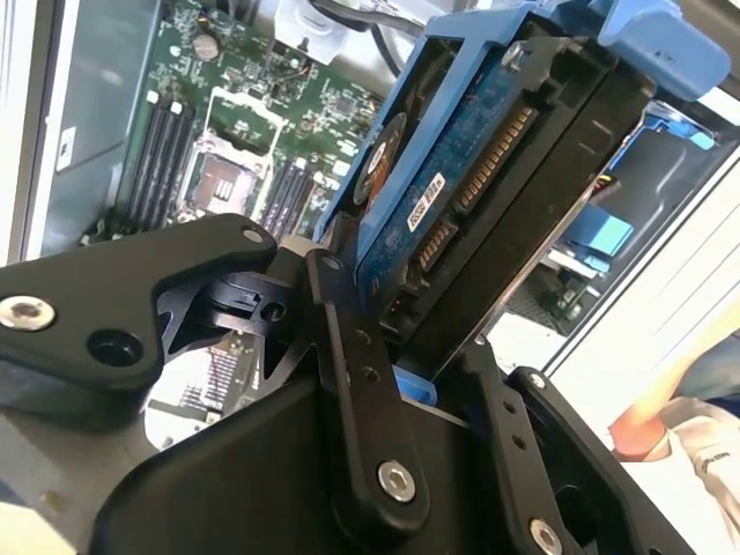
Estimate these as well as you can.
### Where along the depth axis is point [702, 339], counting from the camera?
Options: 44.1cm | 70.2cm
70.2cm

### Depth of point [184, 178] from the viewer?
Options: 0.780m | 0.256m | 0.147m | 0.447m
0.447m

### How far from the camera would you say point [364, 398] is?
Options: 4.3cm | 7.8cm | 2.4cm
7.8cm

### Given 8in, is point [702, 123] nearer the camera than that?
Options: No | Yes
No

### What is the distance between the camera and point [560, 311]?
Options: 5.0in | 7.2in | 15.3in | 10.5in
15.3in

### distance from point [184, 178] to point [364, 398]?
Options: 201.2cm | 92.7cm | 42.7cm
42.7cm

